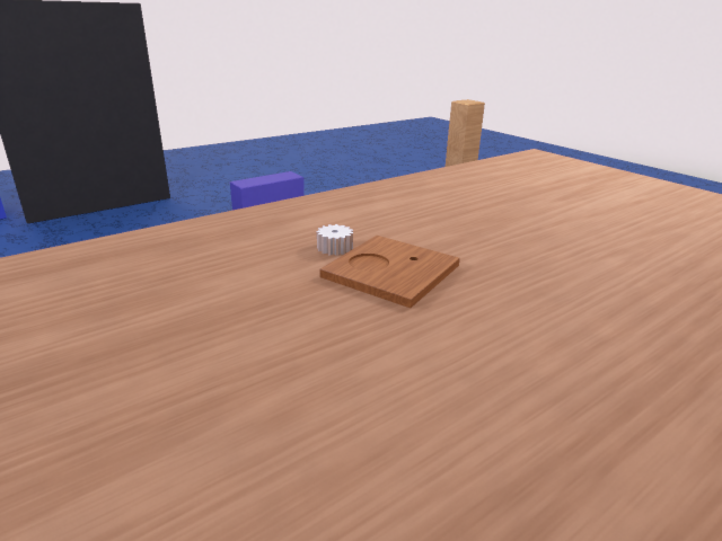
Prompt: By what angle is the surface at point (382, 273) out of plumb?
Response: 84°

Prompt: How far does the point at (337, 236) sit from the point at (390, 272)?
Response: 89 mm

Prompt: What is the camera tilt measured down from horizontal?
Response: 27°

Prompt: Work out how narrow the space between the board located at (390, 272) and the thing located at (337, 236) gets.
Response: 10 mm

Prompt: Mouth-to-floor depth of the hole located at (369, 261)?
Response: 3 mm

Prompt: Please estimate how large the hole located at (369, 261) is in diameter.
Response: 44 mm

